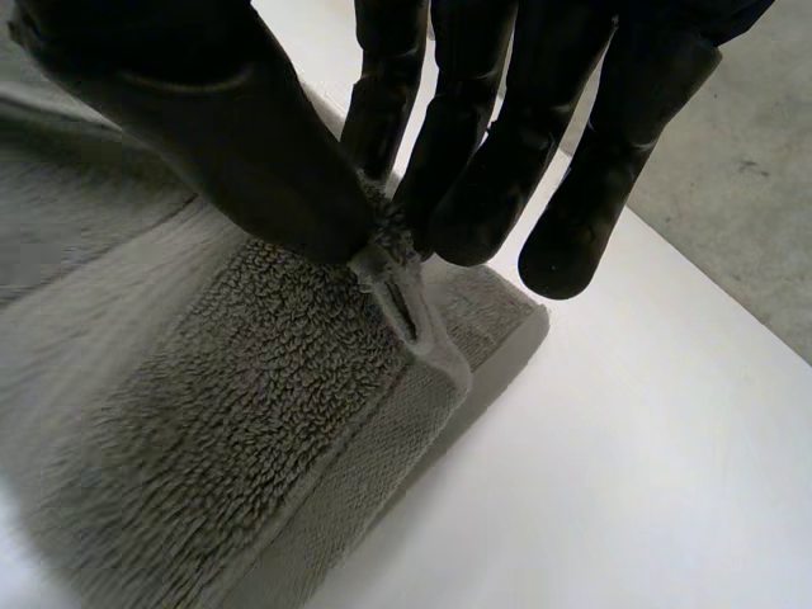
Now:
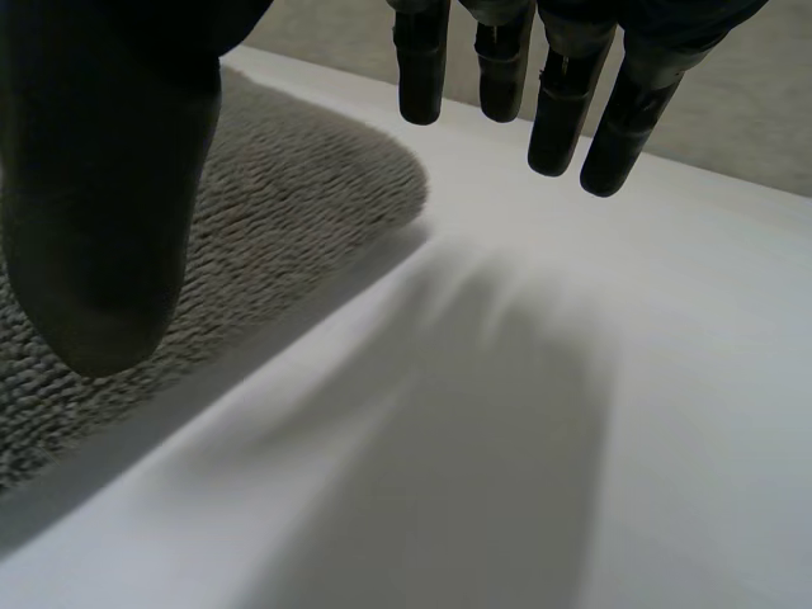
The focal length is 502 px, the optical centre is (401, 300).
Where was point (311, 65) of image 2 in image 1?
out of view
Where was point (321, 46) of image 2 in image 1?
out of view
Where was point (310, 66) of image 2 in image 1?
out of view
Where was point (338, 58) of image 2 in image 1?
out of view
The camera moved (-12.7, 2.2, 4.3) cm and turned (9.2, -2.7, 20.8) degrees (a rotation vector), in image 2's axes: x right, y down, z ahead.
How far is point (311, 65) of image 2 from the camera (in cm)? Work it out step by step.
In image 1: out of view, so can't triangulate
Depth ≈ 71.0 cm
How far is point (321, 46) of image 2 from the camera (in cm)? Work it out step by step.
In image 1: out of view, so can't triangulate
Depth ≈ 70.9 cm
